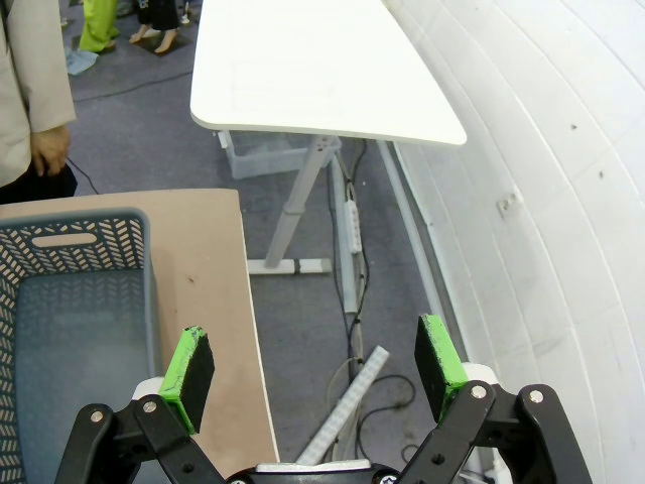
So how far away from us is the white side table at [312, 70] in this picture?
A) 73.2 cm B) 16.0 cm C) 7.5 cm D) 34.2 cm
A
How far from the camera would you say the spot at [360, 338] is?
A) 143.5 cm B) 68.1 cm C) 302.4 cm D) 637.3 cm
A
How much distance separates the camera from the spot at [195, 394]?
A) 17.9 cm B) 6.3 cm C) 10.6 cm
C
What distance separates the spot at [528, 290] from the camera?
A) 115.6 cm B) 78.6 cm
A
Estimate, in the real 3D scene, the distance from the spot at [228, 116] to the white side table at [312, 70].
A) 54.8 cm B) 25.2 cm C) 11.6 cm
B
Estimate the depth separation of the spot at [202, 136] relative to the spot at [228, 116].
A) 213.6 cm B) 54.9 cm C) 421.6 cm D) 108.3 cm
D
